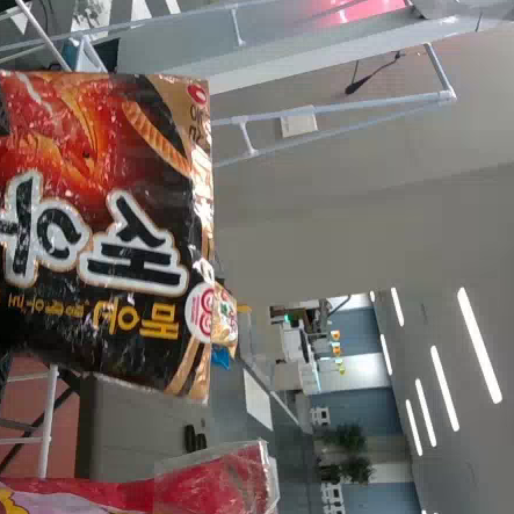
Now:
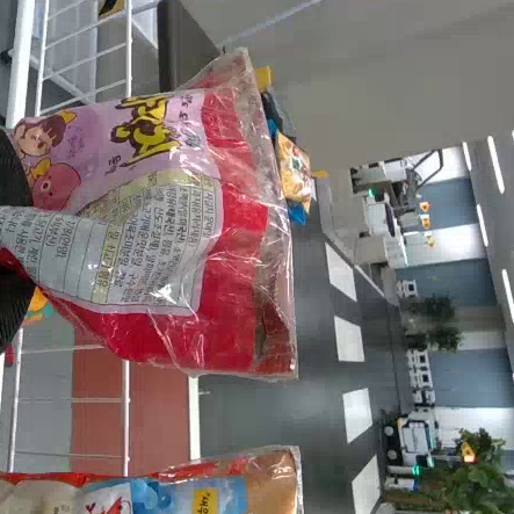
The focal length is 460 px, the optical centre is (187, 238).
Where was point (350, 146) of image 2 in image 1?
[274, 288]
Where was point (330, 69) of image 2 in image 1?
[258, 217]
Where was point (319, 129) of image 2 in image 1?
[246, 269]
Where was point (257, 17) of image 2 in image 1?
hidden
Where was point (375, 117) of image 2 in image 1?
[298, 264]
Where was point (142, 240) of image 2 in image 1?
out of view
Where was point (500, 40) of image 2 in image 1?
[405, 210]
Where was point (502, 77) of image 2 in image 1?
[408, 240]
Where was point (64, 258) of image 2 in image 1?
out of view
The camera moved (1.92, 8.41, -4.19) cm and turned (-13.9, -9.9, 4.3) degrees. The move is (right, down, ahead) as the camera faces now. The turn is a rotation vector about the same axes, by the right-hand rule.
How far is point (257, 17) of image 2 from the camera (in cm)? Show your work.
Match in image 1: hidden, so can't triangulate
Depth by eye: about 142.1 cm
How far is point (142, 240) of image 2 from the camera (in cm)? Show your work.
Match in image 1: out of view, so can't triangulate
Depth by eye: about 15.3 cm
